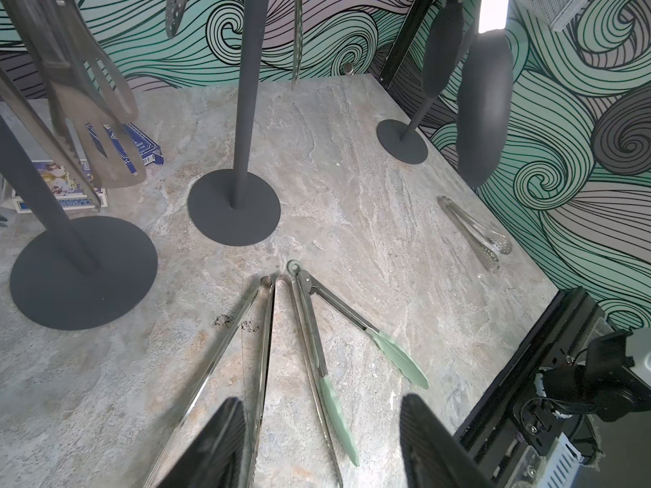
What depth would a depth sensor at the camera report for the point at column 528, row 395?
Approx. 43.7 cm.
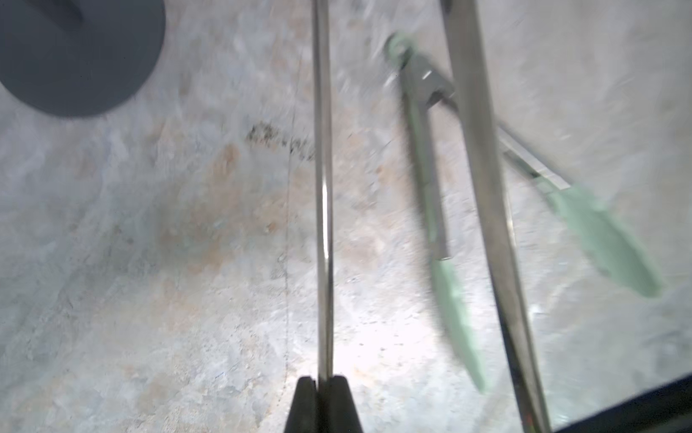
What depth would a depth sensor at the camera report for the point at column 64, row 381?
Approx. 20.0 cm.
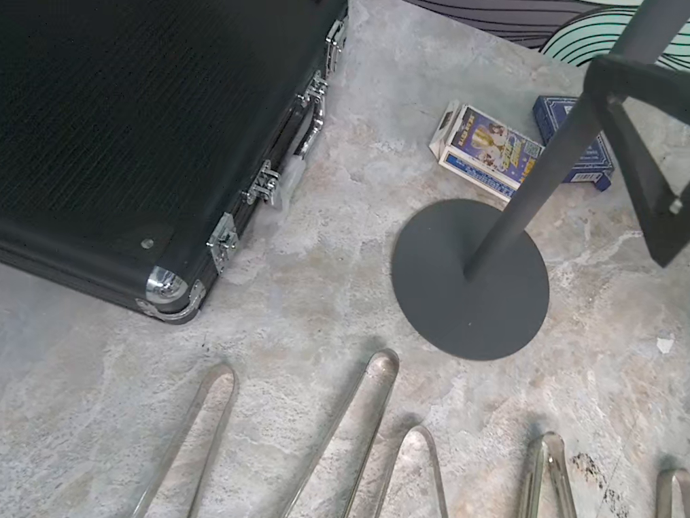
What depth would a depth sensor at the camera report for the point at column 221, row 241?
Approx. 33.3 cm.
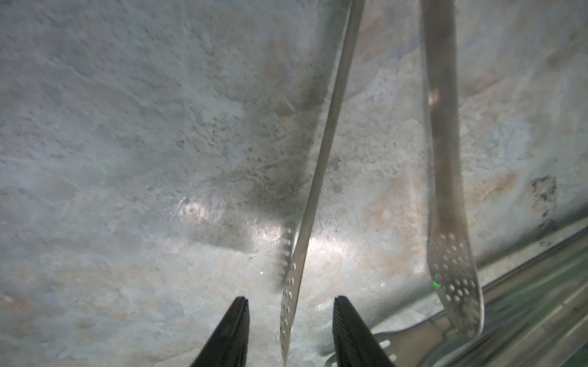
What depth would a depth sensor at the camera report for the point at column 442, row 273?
Approx. 12.4 cm.
